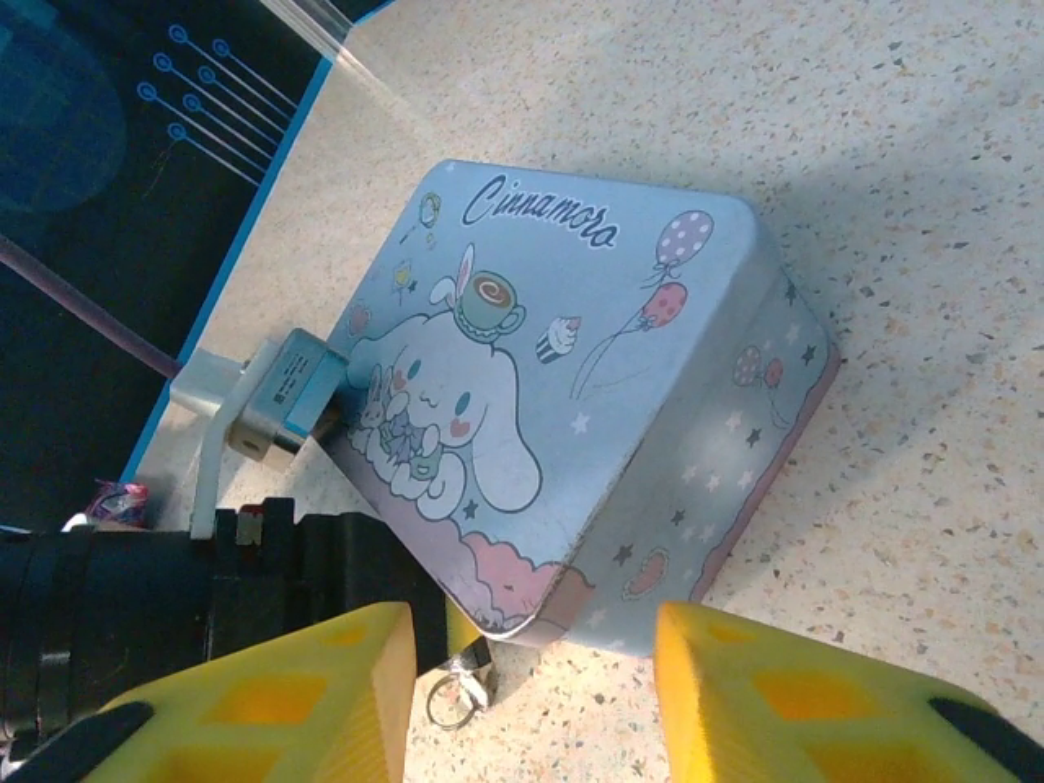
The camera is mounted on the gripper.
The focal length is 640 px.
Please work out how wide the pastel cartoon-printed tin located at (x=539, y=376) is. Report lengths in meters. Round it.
0.13m, roughly.
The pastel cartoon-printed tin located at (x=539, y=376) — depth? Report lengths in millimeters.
184mm or so.
